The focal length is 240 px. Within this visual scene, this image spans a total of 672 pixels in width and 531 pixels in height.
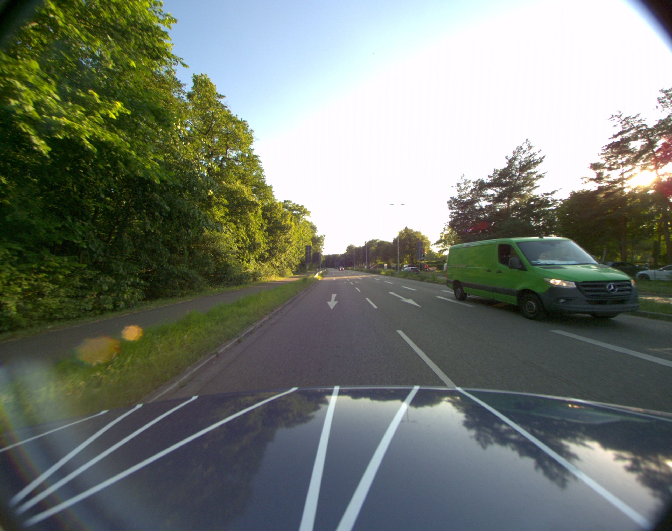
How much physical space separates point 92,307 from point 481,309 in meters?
12.9

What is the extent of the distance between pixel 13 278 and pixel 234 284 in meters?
13.4

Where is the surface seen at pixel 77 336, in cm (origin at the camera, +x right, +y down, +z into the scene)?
(-612, 160, 556)

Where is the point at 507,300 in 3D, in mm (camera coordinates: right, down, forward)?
(4992, 940, 6930)

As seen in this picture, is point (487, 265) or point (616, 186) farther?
point (616, 186)

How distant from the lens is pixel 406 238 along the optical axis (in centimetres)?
6965

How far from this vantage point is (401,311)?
8422 mm

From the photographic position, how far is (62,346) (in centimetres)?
486

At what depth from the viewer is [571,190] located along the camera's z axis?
3437cm

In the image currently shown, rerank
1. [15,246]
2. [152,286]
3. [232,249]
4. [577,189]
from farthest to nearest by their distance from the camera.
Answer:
[577,189] > [232,249] > [152,286] > [15,246]

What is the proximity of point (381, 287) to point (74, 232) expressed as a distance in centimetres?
1559

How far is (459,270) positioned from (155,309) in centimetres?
1183

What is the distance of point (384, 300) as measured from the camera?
11.1 metres

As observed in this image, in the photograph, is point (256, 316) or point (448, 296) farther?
point (448, 296)

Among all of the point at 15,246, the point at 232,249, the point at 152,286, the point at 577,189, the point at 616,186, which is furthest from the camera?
the point at 577,189

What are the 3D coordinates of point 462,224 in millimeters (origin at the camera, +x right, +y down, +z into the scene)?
(15973, -5564, 30053)

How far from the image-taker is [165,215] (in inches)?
340

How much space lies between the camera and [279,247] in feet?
88.9

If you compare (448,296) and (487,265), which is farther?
(448,296)

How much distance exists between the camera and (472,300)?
10469mm

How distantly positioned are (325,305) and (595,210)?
44.9 m

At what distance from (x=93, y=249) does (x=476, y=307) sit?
1277cm

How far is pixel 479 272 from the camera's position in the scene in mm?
8315
